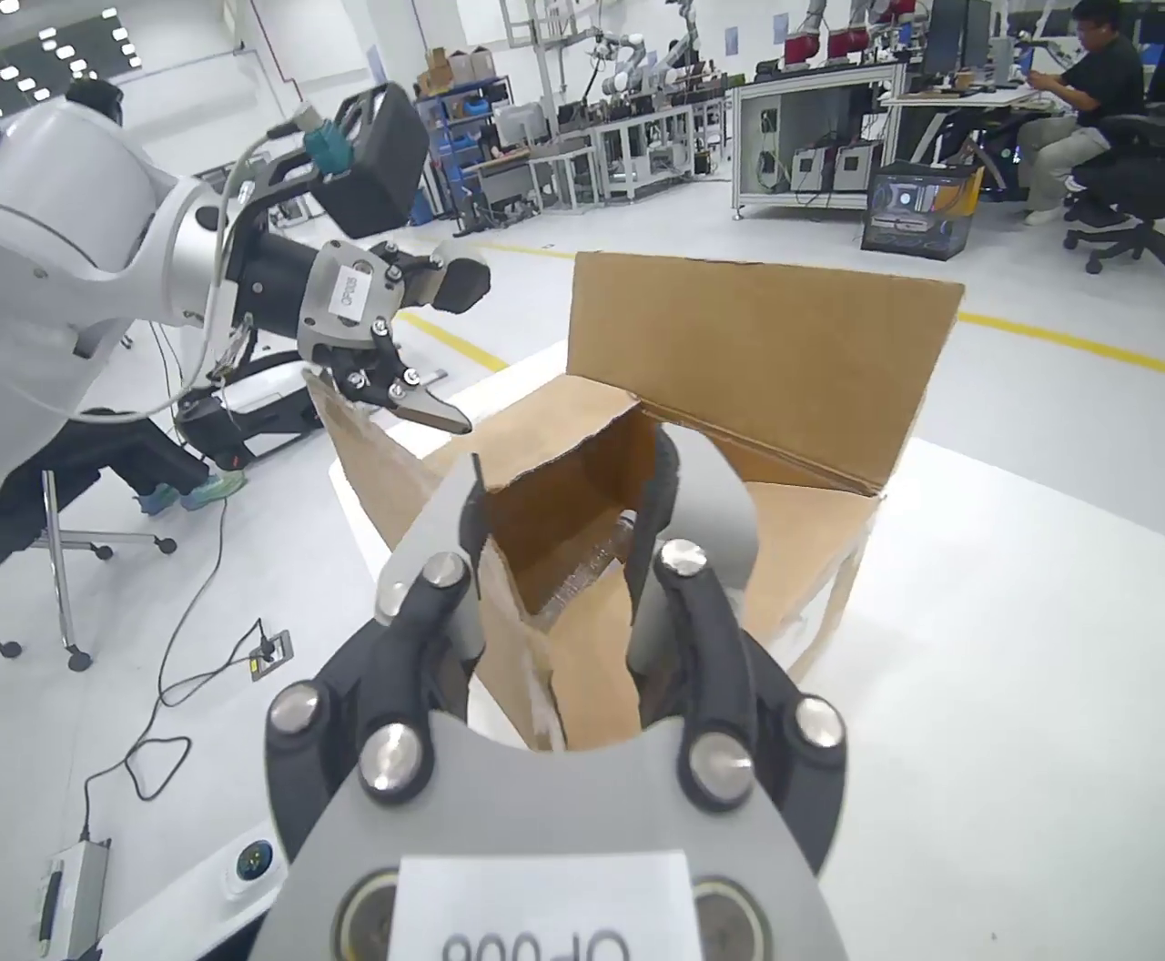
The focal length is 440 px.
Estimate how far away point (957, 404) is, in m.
1.364
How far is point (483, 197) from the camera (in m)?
5.104
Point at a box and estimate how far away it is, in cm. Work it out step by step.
Pixel: (920, 208)
Edges: (868, 200), (972, 214)
Span in the image = √((972 − 868)² + (214 − 200)²) = 105 px
Actual span ≈ 51.4 cm
Distance = focal length × actual span / span in the image = 440 × 51.4 / 105 = 215.4 cm
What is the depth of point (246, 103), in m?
5.549
